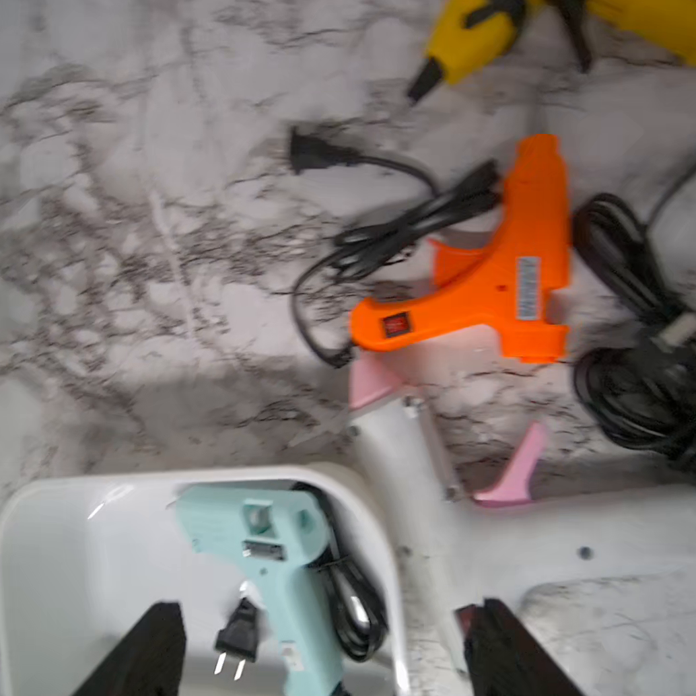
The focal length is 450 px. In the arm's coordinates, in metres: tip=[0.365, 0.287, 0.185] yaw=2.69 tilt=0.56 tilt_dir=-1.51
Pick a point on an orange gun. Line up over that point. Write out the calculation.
Orange gun: pixel (497, 281)
Going straight down, the gripper lands at: (409, 492)
Offset right in the picture ≈ 0.041 m
Offset up in the picture ≈ 0.099 m
Picture right, in the arm's axes = (cos(yaw), sin(yaw)) = (cos(2.69), sin(2.69)) = (-0.900, 0.436)
Picture up, in the arm's axes = (-sin(yaw), cos(yaw)) = (-0.436, -0.900)
Move = offset right × picture right + offset up × picture up = 0.041 × (-0.900, 0.436) + 0.099 × (-0.436, -0.900) = (-0.080, -0.071) m
New position = tip + move = (0.365, 0.287) + (-0.080, -0.071) = (0.285, 0.216) m
Length of the move = √((-0.080)² + (-0.071)²) = 0.107 m
Lined up already (within 0.02 m)? 0.107 ≥ 0.02, so no
